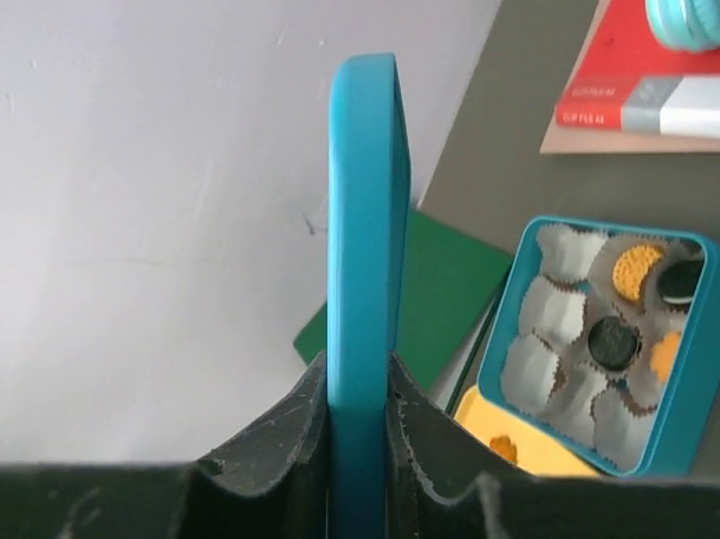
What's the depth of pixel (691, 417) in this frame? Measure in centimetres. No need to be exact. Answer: 37 cm
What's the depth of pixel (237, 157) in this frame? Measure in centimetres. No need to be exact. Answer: 76 cm
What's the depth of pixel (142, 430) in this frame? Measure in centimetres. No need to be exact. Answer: 84 cm
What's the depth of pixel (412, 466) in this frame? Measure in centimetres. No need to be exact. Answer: 7 cm
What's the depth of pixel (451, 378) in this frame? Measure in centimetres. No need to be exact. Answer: 63 cm
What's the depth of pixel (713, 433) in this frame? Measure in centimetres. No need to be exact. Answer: 38 cm
